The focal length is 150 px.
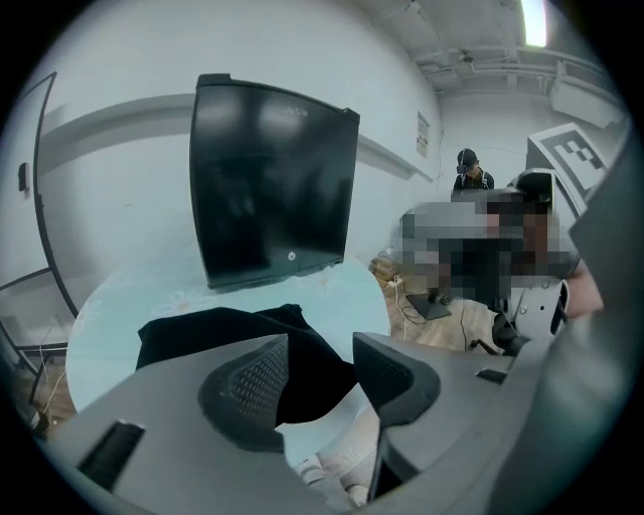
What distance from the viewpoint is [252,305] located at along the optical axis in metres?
0.31

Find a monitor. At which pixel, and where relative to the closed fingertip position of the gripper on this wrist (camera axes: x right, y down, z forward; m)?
[272, 181], offset (-0.108, -0.210, 0.174)

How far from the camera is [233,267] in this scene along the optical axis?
309 millimetres

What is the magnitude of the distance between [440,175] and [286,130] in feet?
9.20

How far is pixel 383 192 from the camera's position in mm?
1497

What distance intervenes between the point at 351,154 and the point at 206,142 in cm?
34.3

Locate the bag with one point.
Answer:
[221, 337]

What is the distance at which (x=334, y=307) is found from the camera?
32.5cm

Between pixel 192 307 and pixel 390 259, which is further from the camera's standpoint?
pixel 390 259

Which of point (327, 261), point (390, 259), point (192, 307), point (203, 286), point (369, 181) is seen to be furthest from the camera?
point (390, 259)

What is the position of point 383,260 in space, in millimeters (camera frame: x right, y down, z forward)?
(752, 25, 1737)

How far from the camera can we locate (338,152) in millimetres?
338

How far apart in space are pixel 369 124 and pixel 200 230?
134.5 centimetres

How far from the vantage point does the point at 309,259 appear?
415 millimetres

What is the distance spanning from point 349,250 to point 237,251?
1.30m

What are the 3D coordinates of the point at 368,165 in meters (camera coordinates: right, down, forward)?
(0.441, -0.858, 1.244)

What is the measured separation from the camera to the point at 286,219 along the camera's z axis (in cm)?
33.4

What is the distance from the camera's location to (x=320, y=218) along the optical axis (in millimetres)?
386

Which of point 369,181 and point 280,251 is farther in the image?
point 369,181
